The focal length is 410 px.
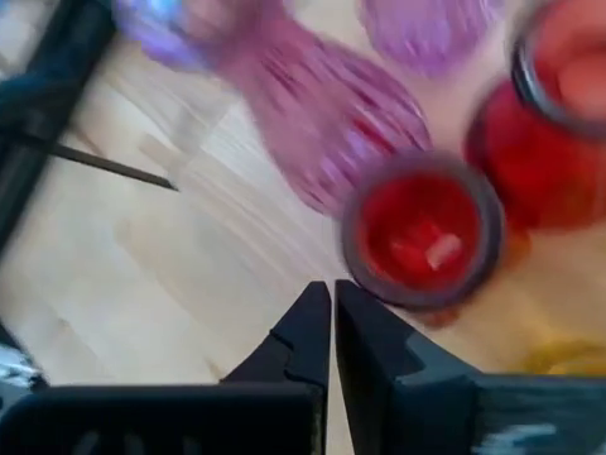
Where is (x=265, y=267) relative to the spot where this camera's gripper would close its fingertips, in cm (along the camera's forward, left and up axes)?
(12.1, 2.8, -0.4)

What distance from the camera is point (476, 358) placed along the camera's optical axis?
18.7 centimetres

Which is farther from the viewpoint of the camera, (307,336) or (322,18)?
(322,18)

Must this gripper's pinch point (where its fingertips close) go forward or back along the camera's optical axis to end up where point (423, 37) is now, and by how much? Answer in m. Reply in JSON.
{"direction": "forward", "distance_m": 0.057}

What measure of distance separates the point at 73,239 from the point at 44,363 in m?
0.11

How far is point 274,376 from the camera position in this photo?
0.06 meters

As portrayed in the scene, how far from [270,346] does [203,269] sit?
239mm

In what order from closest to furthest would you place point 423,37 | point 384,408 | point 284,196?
point 384,408 → point 423,37 → point 284,196

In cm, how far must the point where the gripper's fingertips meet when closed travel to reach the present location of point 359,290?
1.4

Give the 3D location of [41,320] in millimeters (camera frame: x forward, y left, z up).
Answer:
(358, 235, -83)

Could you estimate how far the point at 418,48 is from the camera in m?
0.17

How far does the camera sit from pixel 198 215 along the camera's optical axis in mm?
304

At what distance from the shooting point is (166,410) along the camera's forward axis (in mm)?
35

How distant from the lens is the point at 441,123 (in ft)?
0.66

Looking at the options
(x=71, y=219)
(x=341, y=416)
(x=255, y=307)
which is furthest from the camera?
(x=71, y=219)

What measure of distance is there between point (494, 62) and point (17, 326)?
1.415 ft

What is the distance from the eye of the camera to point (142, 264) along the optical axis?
1.049 ft

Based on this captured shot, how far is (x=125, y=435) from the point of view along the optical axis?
3.5 centimetres

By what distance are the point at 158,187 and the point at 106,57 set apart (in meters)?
0.14

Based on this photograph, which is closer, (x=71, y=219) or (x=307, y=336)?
(x=307, y=336)

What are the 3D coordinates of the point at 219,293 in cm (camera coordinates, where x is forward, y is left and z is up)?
(29.1, 6.0, -4.7)

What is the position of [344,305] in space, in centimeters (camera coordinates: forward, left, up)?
(8.7, -0.9, -1.6)

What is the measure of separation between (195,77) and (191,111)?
0.089 feet

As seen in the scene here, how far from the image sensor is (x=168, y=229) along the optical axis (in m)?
0.31

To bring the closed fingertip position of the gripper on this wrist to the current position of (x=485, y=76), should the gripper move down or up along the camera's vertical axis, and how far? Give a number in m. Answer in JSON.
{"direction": "up", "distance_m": 0.091}

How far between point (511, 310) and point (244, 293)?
0.17 m

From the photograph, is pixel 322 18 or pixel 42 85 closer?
pixel 322 18
